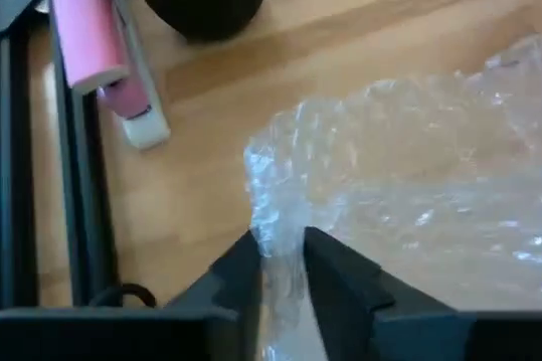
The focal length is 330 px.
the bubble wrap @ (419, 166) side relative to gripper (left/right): right
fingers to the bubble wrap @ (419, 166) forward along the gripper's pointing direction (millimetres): 79
